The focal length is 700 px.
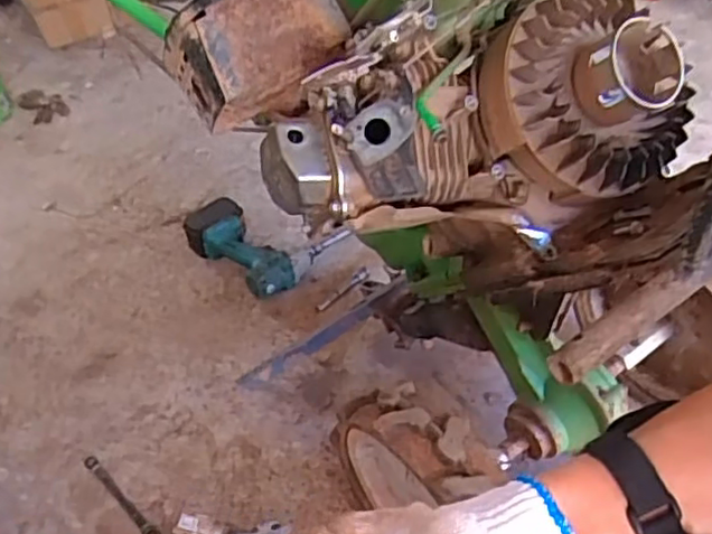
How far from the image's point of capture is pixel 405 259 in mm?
950

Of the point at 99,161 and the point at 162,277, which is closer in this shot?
the point at 162,277

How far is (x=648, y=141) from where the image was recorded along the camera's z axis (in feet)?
1.872

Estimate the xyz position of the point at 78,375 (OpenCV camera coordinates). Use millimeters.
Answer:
(-506, 200, 1268)

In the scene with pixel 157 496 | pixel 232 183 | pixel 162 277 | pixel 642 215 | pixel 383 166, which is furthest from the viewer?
pixel 232 183

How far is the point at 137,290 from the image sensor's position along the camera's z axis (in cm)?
144.9

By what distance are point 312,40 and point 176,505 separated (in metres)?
0.725

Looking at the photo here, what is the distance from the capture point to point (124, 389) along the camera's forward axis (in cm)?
122.5

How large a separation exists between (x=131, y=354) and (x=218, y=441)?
0.307 m

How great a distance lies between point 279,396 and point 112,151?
1.065 m

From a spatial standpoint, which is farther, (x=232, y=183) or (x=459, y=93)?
(x=232, y=183)

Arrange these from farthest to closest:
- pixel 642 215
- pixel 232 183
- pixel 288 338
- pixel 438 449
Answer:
pixel 232 183, pixel 288 338, pixel 438 449, pixel 642 215

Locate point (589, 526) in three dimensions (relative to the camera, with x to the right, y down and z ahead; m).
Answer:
(0.120, 0.134, 0.353)

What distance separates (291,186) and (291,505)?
60.5cm

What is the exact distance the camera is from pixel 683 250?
0.452 m

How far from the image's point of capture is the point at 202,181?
1749mm

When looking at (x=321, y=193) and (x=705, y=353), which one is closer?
(x=321, y=193)

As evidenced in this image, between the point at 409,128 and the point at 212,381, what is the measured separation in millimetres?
799

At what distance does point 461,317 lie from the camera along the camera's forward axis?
92.9 cm

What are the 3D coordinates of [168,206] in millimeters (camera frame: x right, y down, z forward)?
(-451, -142, 1708)

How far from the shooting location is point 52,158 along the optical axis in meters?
1.937

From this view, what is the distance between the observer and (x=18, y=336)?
4.433 feet

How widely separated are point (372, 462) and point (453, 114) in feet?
1.559
